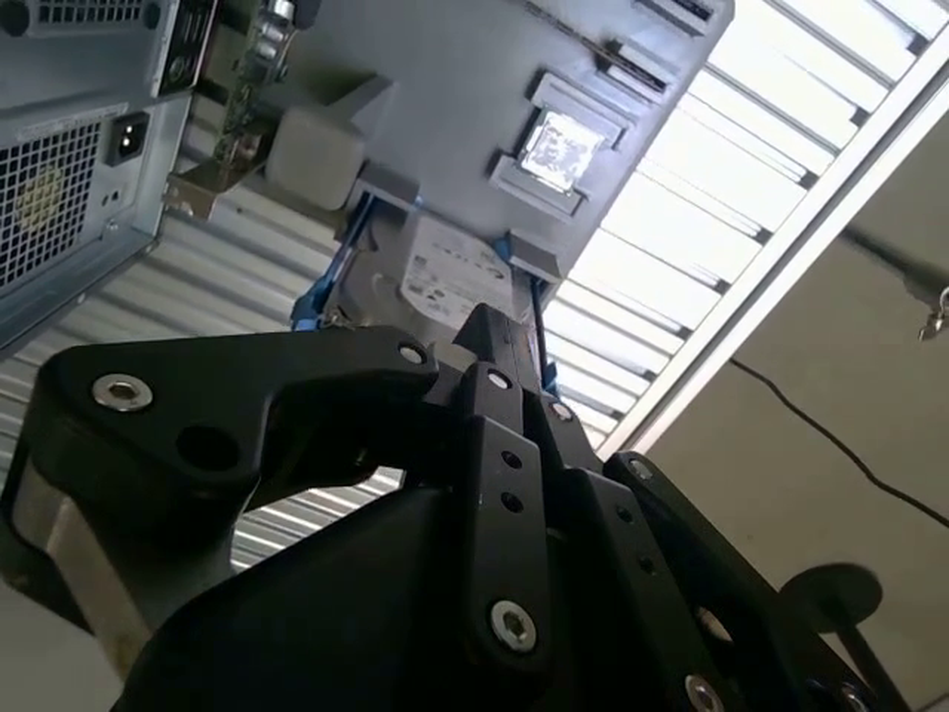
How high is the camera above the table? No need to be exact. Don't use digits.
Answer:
Thirty-five centimetres.
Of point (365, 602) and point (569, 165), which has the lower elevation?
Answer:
Point (569, 165).
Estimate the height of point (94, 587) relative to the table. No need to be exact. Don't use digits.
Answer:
Thirty-one centimetres.
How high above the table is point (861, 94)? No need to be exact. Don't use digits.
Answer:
Zero centimetres.
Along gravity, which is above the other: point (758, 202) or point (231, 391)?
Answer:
Point (231, 391).
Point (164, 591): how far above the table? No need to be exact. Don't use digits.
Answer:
Thirty-one centimetres.
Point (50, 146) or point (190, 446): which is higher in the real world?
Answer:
Point (190, 446).
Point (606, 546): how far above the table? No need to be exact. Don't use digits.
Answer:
Thirty centimetres.
